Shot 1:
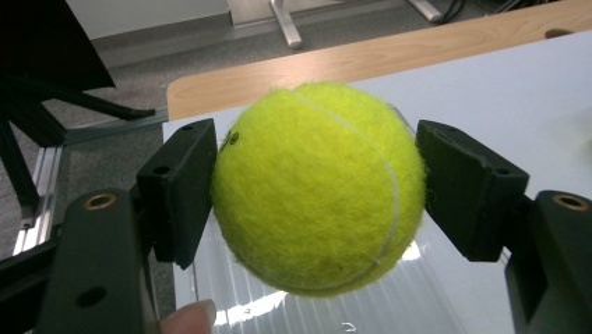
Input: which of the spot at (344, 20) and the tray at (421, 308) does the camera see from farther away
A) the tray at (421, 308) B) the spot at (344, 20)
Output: B) the spot at (344, 20)
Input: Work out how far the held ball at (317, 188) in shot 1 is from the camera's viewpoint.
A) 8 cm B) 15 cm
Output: A) 8 cm
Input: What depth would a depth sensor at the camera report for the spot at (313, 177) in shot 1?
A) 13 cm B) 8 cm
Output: B) 8 cm
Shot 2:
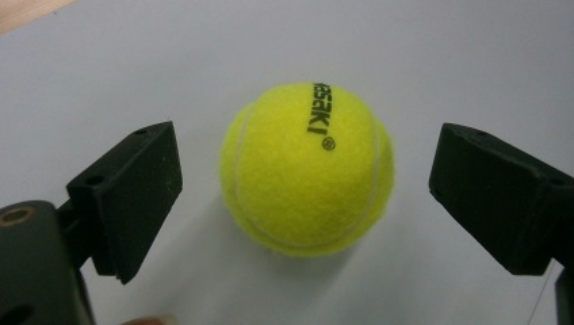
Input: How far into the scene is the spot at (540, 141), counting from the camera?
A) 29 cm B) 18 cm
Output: B) 18 cm
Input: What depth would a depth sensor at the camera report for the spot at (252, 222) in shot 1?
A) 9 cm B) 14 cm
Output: A) 9 cm
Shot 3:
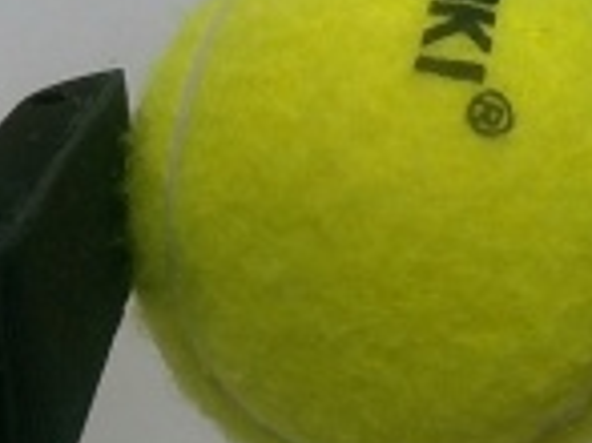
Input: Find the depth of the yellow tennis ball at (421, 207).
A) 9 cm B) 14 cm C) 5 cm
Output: A) 9 cm
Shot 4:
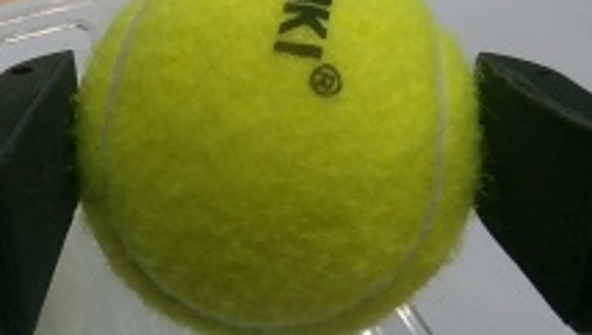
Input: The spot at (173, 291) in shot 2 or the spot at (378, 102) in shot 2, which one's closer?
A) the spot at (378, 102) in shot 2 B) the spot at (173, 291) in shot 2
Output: B) the spot at (173, 291) in shot 2
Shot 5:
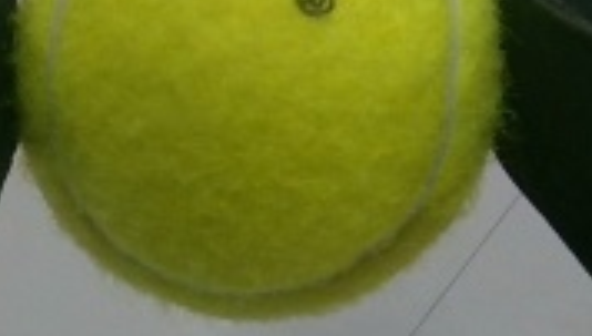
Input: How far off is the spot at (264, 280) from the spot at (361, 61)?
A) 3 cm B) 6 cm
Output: A) 3 cm
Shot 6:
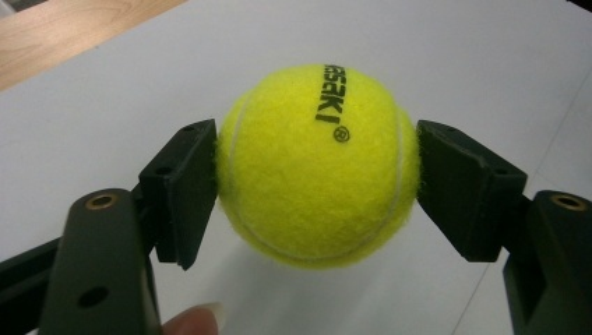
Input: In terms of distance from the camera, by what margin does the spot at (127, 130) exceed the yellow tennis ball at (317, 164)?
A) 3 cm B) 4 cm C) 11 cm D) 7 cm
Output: C) 11 cm
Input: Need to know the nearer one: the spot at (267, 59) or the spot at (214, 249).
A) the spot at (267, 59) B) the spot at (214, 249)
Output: B) the spot at (214, 249)
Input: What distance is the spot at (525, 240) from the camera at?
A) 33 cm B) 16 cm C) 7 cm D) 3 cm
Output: C) 7 cm
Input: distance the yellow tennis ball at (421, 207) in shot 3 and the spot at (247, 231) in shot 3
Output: 2 cm
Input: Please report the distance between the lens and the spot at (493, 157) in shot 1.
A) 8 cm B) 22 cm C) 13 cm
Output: A) 8 cm
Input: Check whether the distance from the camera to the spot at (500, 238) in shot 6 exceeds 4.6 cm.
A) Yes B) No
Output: A) Yes
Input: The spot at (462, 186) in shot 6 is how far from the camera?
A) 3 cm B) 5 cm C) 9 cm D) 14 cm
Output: C) 9 cm
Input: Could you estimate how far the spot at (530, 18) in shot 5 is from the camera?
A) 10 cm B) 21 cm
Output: A) 10 cm
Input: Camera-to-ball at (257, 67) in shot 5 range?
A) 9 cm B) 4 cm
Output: A) 9 cm
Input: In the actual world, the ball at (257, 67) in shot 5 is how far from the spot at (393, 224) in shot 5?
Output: 3 cm
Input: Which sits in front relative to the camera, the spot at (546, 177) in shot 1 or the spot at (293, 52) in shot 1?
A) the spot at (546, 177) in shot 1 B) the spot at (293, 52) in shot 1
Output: A) the spot at (546, 177) in shot 1
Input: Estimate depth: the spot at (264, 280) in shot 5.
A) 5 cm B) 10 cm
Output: B) 10 cm
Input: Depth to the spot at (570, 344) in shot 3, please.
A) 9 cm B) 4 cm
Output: A) 9 cm
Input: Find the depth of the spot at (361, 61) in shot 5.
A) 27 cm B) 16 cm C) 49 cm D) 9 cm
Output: D) 9 cm
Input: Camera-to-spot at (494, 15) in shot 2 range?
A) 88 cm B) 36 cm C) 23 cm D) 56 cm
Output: C) 23 cm
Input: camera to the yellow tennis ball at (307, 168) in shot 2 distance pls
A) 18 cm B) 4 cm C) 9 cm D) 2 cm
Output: C) 9 cm
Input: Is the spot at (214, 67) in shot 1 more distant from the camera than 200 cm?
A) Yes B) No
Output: B) No
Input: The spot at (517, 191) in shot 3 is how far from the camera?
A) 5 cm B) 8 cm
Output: B) 8 cm
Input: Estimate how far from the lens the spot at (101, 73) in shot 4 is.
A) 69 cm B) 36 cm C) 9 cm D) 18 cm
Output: C) 9 cm
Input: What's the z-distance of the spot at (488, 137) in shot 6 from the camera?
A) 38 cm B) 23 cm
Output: B) 23 cm
